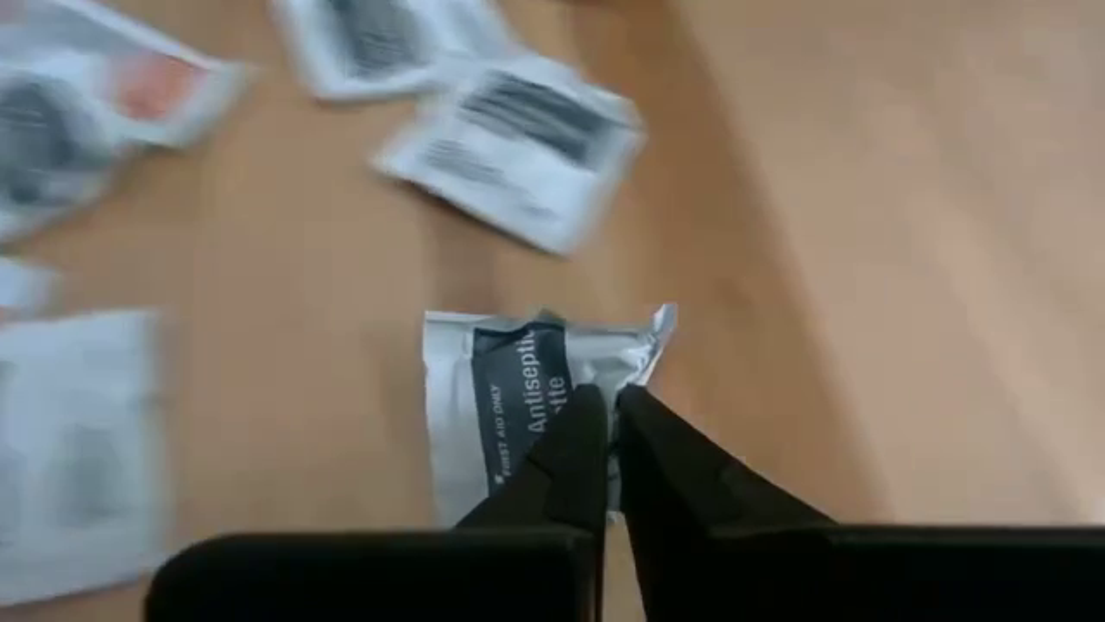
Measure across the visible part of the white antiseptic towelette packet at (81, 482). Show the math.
True span ≈ 4.7 cm
Edge pixels: (77, 316), (84, 589)
Apparent span = √((84 - 77)² + (589 - 316)²) = 273 px
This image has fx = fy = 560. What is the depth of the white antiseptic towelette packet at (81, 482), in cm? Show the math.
Distance from the camera = focal length × true span / apparent span = 560 × 4.7 / 273 = 9.6 cm
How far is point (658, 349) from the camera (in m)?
0.115
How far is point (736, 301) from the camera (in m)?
0.124
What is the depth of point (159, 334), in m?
0.103
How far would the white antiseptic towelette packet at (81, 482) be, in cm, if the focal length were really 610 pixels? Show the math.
Distance from the camera = focal length × true span / apparent span = 610 × 4.7 / 273 = 10.5 cm
